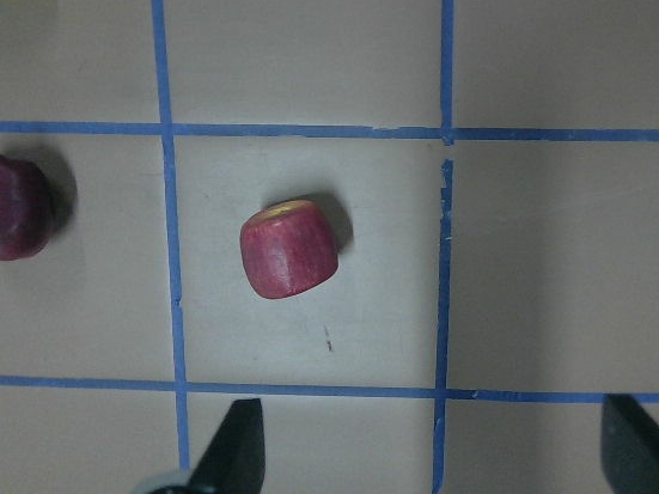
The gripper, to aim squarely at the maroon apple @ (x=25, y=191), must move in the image up.
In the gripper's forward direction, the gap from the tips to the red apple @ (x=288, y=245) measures 276 millimetres.
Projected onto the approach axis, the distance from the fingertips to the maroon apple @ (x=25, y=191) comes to 291 millimetres.
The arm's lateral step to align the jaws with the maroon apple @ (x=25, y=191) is 306 millimetres left.
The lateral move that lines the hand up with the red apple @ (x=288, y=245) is 91 millimetres left.
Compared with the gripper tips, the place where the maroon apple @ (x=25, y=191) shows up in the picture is higher.
